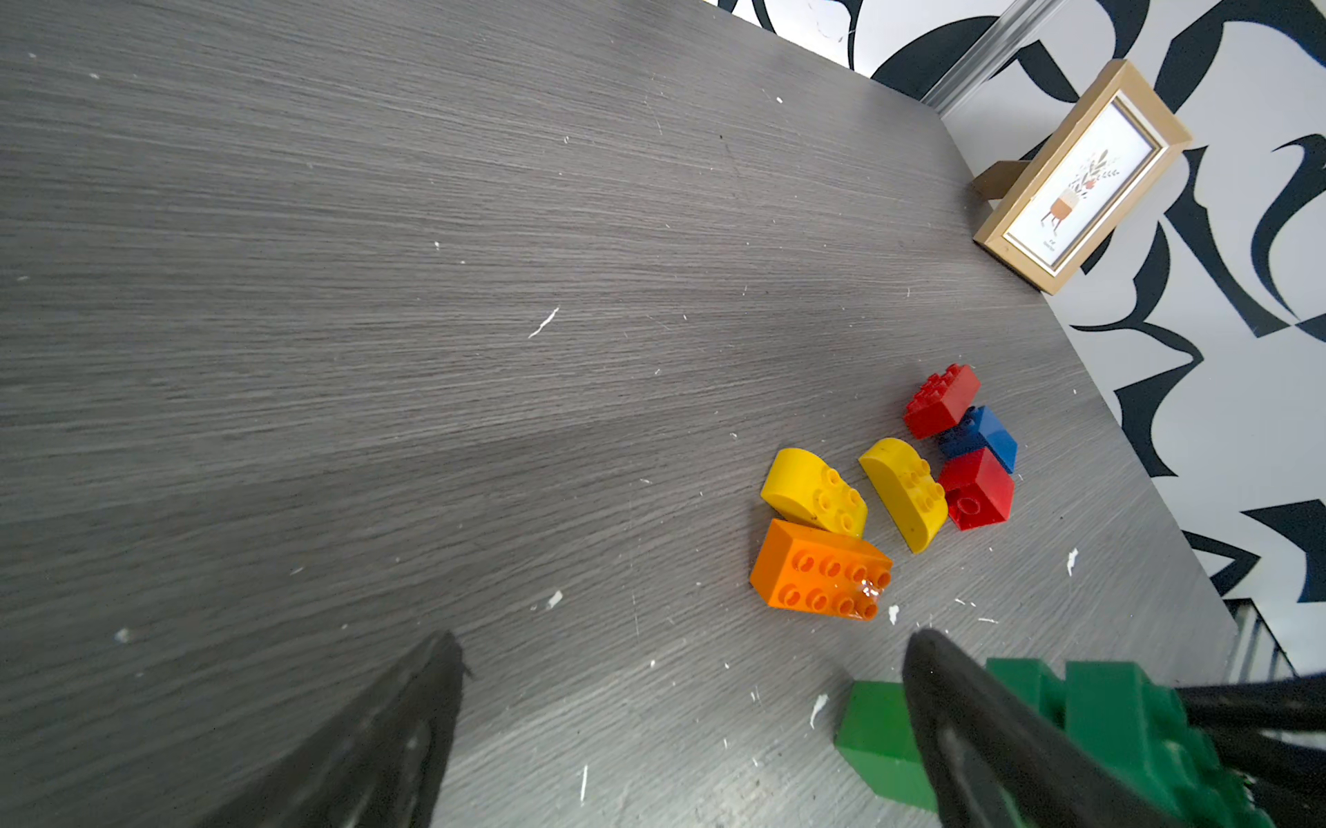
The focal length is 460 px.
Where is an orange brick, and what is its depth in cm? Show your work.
Pixel: (822, 573)
Opposite edges: (757, 559), (883, 588)
Size in the image = sqrt((883 - 757)^2 + (588 - 559)^2) = 129 px
Real size: about 6.4 cm
Distance = focal length * real size / size in the image = 460 * 6.4 / 129 = 22.8 cm
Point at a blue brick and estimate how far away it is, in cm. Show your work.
Pixel: (978, 432)
Opposite edges: (951, 428), (1017, 445)
Size in the image = sqrt((1017 - 951)^2 + (445 - 428)^2) = 68 px
Real size: about 5.0 cm
Distance = focal length * real size / size in the image = 460 * 5.0 / 68 = 33.8 cm
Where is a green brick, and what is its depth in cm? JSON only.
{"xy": [877, 743], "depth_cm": 19.4}
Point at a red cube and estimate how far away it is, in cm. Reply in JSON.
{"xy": [974, 478], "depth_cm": 30.1}
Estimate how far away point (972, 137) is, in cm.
70.1
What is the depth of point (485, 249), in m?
0.222
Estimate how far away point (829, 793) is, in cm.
20.1
